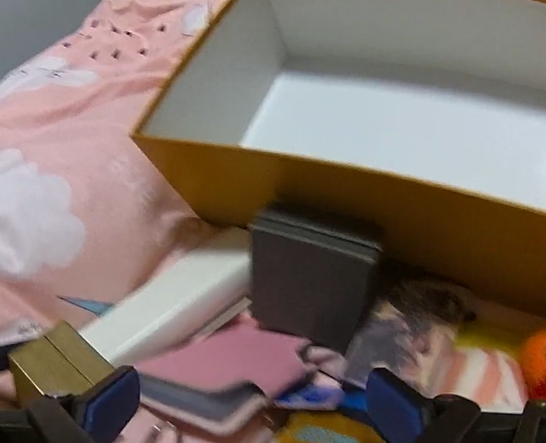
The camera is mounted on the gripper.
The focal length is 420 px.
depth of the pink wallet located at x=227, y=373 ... 0.21 meters
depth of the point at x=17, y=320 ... 0.25 meters
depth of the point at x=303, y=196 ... 0.25 meters
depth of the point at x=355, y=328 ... 0.24 meters
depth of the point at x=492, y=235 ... 0.20 meters
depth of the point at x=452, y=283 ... 0.26 meters
